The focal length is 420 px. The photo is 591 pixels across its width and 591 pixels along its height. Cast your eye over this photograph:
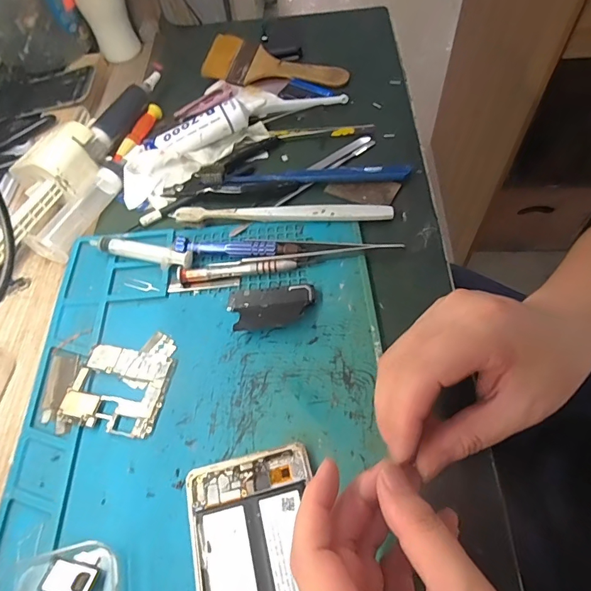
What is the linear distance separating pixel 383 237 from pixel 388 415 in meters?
0.180

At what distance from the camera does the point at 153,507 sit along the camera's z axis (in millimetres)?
254

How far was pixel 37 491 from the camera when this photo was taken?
0.860 ft

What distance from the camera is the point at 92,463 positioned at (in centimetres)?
27.0

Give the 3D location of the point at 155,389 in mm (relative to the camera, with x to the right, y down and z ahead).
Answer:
(-97, 65, 291)

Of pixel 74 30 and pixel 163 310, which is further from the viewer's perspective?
pixel 74 30

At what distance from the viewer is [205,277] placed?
13.11 inches

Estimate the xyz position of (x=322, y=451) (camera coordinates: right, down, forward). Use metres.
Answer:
(0.017, 0.098, 0.264)

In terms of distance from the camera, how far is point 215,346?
0.309 metres

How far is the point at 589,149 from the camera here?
1.170m

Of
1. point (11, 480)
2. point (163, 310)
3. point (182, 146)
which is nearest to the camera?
point (11, 480)

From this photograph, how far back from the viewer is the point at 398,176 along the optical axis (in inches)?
14.75

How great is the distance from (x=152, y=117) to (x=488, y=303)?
0.397m

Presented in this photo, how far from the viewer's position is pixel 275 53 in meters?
0.493

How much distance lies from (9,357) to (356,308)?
0.269 m

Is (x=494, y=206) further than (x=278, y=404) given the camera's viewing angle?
Yes

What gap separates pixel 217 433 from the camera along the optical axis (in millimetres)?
275

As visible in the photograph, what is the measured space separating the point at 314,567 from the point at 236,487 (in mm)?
91

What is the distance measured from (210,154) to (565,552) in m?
0.516

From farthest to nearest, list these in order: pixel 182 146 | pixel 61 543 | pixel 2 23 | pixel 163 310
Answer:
pixel 2 23 > pixel 182 146 > pixel 163 310 > pixel 61 543

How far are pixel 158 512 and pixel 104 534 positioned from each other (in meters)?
0.032

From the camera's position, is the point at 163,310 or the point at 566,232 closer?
the point at 163,310

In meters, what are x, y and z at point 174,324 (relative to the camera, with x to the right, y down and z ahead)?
(-0.092, 0.022, 0.321)
